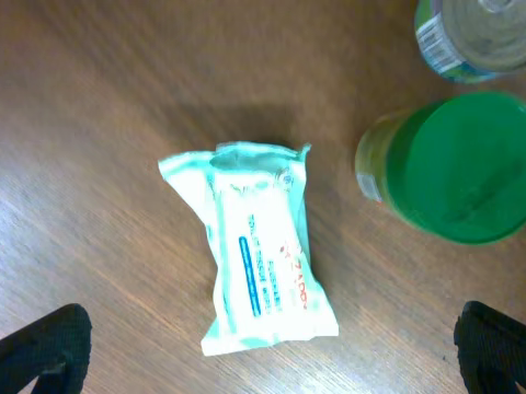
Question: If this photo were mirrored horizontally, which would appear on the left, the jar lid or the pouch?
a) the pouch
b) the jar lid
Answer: b

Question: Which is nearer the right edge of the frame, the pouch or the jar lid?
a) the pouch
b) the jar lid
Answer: b

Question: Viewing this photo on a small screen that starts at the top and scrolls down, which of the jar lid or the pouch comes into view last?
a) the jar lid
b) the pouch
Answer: b

